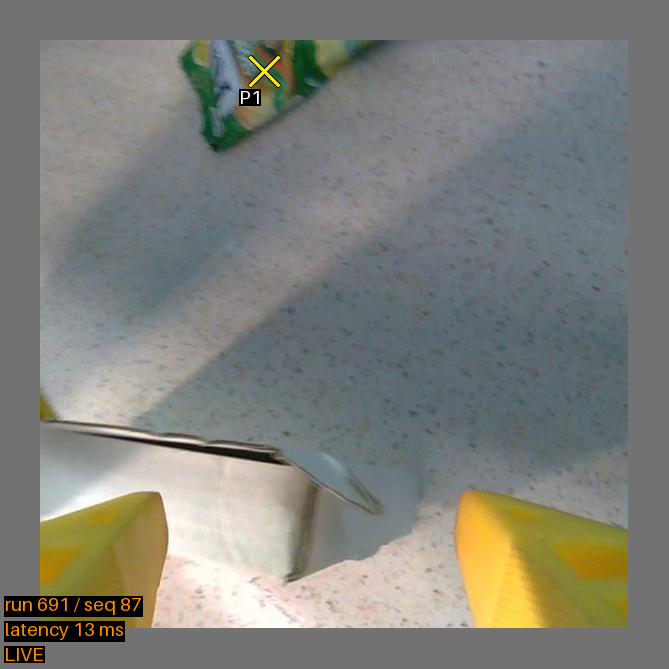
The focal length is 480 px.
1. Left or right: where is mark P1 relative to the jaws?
left
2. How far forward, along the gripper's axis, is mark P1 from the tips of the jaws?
0.312 m
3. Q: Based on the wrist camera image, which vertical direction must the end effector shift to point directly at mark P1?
up
